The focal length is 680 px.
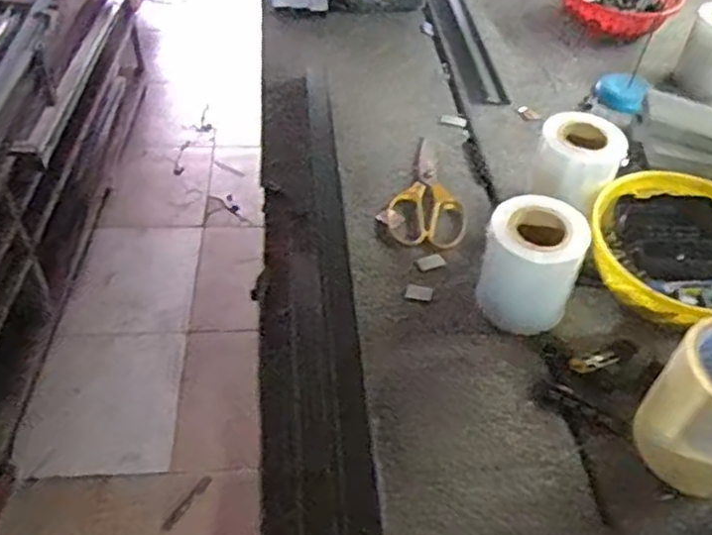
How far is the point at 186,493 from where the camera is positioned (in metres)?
1.547

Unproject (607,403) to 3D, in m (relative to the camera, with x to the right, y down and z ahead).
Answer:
(0.219, 0.118, 0.584)

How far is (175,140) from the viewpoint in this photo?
2332 millimetres

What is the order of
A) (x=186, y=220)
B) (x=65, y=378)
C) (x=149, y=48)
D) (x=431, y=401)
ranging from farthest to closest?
(x=149, y=48), (x=186, y=220), (x=65, y=378), (x=431, y=401)

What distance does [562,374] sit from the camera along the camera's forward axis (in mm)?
600

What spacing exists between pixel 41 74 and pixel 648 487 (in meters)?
1.338

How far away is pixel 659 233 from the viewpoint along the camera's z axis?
0.681m

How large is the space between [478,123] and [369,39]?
0.772 ft

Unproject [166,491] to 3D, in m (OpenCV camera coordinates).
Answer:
(-0.417, 0.495, 1.558)

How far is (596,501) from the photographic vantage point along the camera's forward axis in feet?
1.729

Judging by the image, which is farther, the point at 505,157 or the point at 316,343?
the point at 505,157

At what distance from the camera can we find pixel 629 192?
2.270ft

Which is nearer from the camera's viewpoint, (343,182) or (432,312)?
(432,312)

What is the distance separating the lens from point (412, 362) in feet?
1.978

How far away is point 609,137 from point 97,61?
5.207 ft

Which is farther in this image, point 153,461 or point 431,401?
point 153,461

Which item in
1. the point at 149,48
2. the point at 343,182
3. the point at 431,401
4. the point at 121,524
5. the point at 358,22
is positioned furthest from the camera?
the point at 149,48

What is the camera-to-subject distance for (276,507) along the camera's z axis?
51.3 centimetres

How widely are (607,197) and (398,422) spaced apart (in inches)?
12.62

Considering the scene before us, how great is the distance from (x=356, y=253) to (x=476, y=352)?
0.160m

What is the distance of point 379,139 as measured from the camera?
815 mm

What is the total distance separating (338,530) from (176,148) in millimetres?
1989

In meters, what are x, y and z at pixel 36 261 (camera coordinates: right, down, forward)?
(-0.752, -0.017, 1.664)
